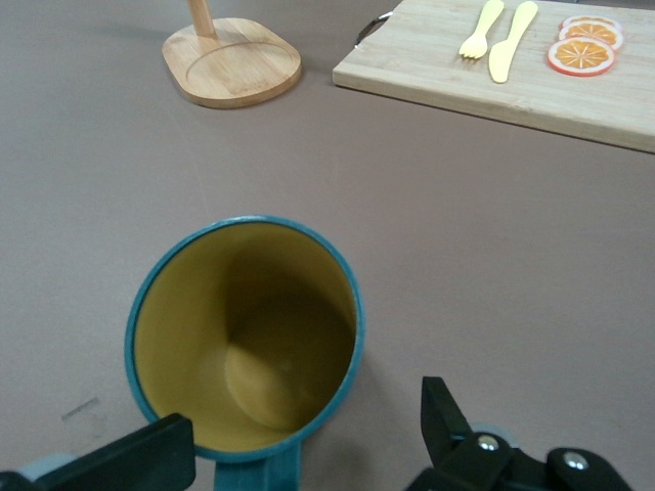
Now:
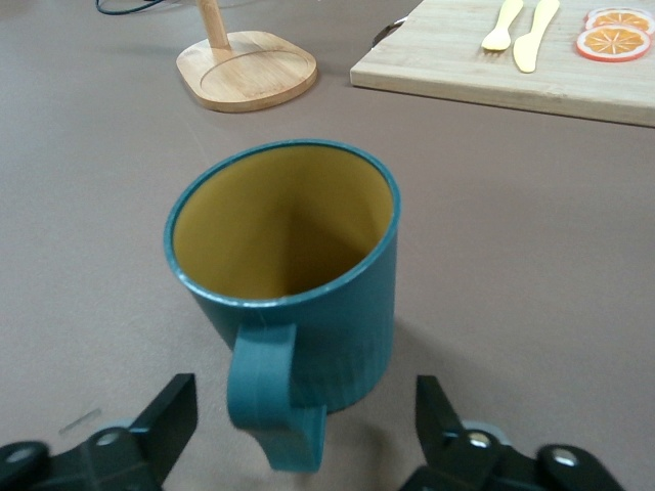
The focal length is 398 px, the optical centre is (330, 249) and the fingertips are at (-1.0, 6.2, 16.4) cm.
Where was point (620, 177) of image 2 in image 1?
[572, 193]
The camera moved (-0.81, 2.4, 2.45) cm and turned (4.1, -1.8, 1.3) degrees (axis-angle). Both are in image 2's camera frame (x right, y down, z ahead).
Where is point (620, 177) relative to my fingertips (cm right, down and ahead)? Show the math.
In image 1: (572, 193)
Lens distortion: small
Without the rotation = (572, 193) rotated by (-4.1, 1.8, -1.3) degrees = (586, 215)
Shift in y = 215 − 177 = 38 px
Pixels from centre = 215 − 249 = -34 px
Depth = (focal length × move down − pixels from centre × move ahead) ÷ shift = (398 × 2.4 − (-34) × 2.45) ÷ 38 = (955.2 − (-83.3)) ÷ 38 = 1038.5 ÷ 38 = 27.3 cm
Right of the camera ≈ 20.1 cm
Down from the camera ≈ -5.0 cm
From the fingertips = (right, down, depth) − fingertips = (20.1, -5.0, 27.3) − (-1.0, 6.2, 16.4) = (21.1, -11.2, 10.9) cm
If I closed now, would that point be between the fingertips? no
